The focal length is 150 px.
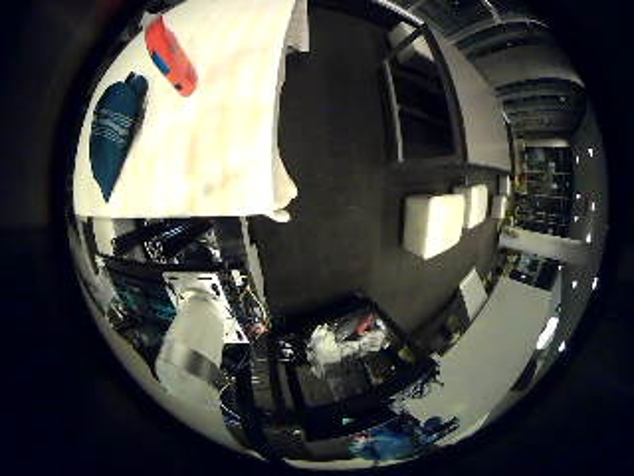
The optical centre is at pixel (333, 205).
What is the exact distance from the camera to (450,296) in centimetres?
195.5

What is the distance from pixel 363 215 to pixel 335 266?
16.65 inches

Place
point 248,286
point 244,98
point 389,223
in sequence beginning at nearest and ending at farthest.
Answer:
point 244,98, point 248,286, point 389,223

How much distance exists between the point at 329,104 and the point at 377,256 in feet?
3.931

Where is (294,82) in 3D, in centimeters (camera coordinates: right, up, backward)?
(-29.3, 76.1, -79.9)

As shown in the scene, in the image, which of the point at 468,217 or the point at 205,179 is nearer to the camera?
the point at 205,179

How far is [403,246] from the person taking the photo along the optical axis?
3.934 ft

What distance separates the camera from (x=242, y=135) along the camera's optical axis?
0.759ft

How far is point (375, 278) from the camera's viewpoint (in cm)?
115.8

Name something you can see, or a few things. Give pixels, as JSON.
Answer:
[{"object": "cluttered bench", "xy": [347, 338]}, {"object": "cloth", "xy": [115, 129]}, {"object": "bottle", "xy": [171, 54]}]

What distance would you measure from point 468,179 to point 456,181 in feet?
1.097

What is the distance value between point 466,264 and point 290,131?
10.974ft

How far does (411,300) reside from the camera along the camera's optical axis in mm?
1419

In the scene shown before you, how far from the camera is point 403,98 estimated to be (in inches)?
43.10

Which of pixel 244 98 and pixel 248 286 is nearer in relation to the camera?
pixel 244 98

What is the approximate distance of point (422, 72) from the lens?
3.979ft

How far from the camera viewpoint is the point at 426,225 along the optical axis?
0.991 m

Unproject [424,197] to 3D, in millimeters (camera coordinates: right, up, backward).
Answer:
(661, 7, -1044)
